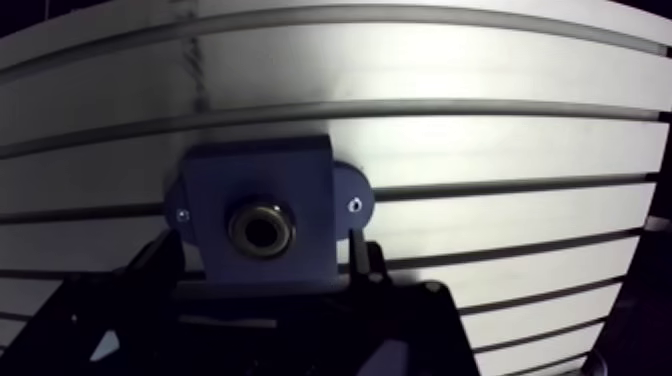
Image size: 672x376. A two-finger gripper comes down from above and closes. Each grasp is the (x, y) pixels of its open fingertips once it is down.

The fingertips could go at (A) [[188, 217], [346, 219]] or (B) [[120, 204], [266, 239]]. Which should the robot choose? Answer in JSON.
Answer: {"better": "A", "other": "finger_hits_object"}

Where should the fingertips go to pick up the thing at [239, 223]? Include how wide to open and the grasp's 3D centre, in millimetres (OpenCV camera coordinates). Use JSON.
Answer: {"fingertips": [[186, 211], [347, 204]], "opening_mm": 90, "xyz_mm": [-36, 6, 207]}

